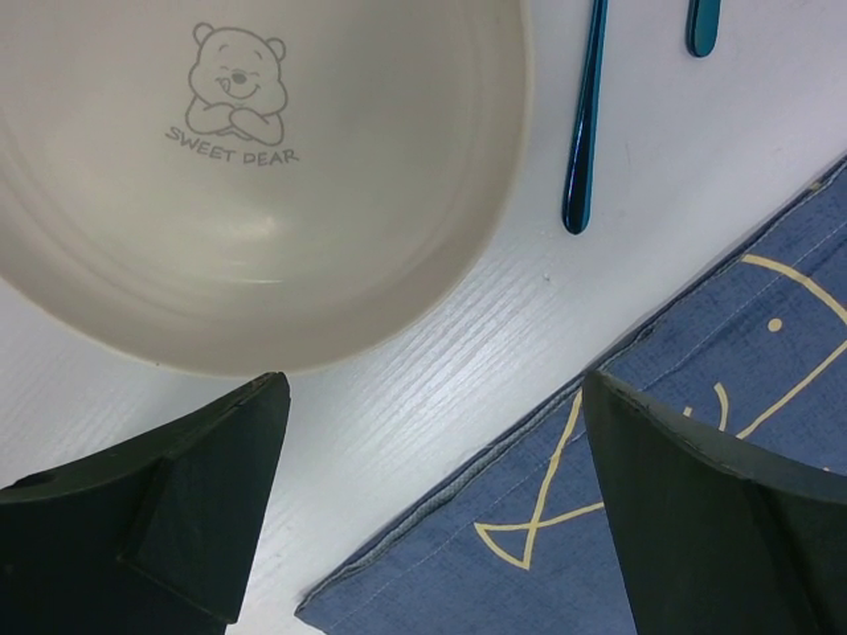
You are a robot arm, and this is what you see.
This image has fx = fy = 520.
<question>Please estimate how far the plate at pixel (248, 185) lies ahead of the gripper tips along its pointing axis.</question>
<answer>8.1 cm</answer>
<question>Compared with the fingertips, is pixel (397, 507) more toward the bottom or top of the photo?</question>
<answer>bottom</answer>
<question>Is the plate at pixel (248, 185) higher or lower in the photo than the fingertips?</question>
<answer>higher</answer>
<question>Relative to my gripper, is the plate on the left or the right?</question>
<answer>left</answer>
